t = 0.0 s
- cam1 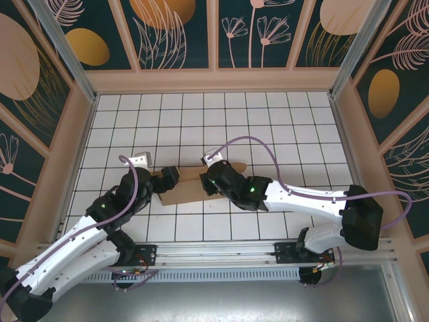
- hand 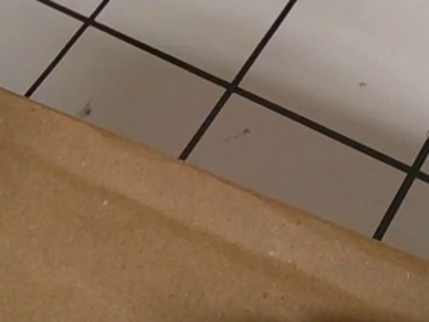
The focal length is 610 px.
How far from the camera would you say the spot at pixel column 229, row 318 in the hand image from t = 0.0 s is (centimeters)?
9.9cm
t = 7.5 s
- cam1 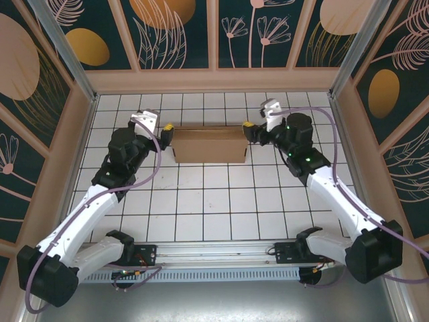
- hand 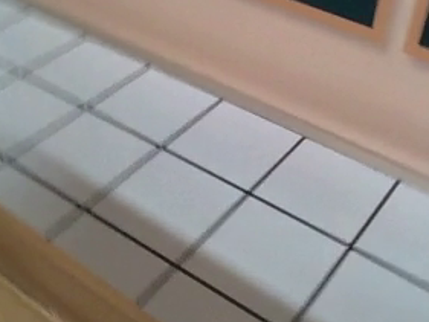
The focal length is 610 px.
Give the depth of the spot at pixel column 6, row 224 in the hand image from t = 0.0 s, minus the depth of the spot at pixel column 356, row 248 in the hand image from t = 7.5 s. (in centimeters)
-37.0cm
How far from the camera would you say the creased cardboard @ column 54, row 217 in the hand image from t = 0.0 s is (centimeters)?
11.4cm
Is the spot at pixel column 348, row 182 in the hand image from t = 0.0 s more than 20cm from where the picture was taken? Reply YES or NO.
YES
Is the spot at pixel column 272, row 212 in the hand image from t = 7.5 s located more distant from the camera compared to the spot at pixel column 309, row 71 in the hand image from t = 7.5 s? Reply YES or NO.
NO
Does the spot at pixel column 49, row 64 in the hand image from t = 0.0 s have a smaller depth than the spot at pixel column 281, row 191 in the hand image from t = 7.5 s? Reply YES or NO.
YES
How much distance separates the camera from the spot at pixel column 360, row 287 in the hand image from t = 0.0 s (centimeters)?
9.7cm
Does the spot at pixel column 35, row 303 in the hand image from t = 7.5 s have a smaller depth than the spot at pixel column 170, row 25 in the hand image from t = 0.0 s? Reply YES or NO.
YES
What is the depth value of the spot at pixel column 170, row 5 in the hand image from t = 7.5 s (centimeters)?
66.5cm
